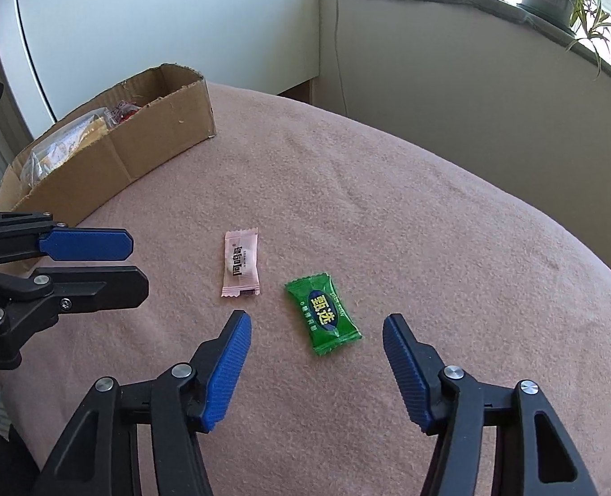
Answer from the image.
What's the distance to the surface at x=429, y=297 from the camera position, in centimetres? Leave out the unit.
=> 14.7
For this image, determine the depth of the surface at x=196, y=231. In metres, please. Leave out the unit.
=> 0.181
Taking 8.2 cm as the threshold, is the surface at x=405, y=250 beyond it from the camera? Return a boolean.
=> true
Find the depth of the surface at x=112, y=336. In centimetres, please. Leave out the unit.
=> 13.4
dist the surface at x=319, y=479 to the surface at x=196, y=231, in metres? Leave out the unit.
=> 0.168
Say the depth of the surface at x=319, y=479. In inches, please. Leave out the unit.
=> 3.7
